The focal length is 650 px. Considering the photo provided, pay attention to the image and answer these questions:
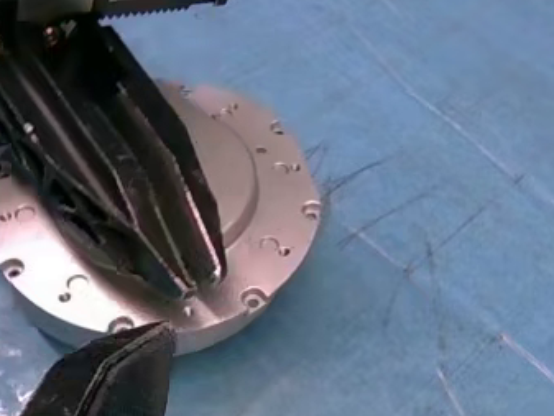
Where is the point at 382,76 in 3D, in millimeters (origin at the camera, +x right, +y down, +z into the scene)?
(47, -58, 294)

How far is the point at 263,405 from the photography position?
0.642ft

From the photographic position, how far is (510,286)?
0.749ft

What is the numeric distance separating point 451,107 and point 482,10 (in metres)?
0.078

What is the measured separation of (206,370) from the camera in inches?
7.95

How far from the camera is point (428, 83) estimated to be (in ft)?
0.964

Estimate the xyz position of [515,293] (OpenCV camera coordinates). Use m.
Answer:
(0.086, 0.031, 0.227)

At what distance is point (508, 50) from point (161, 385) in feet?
0.898

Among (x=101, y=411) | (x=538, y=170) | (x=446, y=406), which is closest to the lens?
(x=101, y=411)

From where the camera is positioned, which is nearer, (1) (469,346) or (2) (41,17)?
(2) (41,17)

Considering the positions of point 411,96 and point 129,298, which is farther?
point 411,96

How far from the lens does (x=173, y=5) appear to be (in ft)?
0.605

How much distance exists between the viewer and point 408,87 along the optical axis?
0.953 feet

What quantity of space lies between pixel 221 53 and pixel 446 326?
157 mm

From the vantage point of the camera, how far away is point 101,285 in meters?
0.176

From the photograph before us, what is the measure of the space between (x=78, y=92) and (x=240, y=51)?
141mm

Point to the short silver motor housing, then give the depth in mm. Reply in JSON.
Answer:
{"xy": [115, 311], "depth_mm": 173}

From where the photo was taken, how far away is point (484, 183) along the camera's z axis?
0.259 metres
